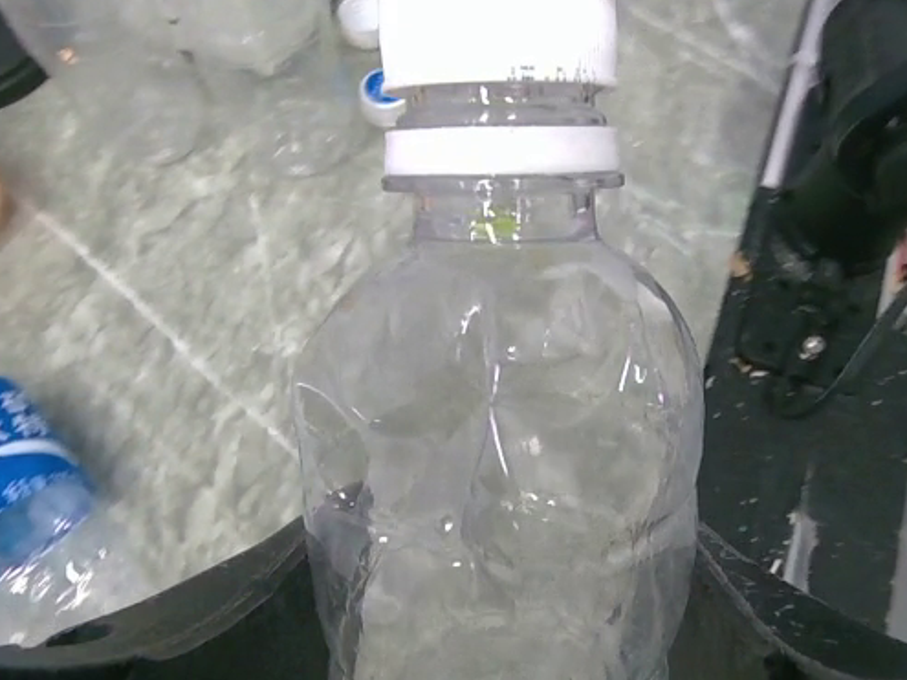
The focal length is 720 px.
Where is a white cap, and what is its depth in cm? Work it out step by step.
Position in the image: (460, 30)
Opposite edges: (382, 35), (614, 35)
Apparent size = 614 - 382 = 232 px
Real size ≈ 2.8 cm
Depth = focal length · real size / apparent size = 720 · 2.8 / 232 = 8.7 cm
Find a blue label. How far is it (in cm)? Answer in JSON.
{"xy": [8, 448], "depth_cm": 28.8}
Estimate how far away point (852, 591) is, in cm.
34.3
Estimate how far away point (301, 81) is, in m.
0.42
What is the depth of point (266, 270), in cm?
37.9
